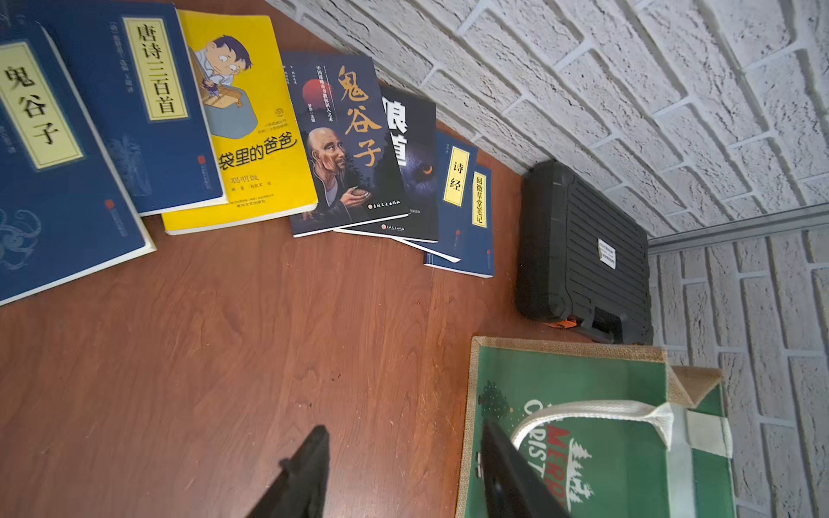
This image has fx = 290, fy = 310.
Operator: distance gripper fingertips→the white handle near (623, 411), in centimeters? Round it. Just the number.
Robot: 26
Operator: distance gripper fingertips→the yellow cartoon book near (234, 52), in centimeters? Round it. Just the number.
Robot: 40
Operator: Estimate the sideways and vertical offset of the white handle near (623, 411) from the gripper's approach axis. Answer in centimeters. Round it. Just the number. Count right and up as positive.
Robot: 19, -13
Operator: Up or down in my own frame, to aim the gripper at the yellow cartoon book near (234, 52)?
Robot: up
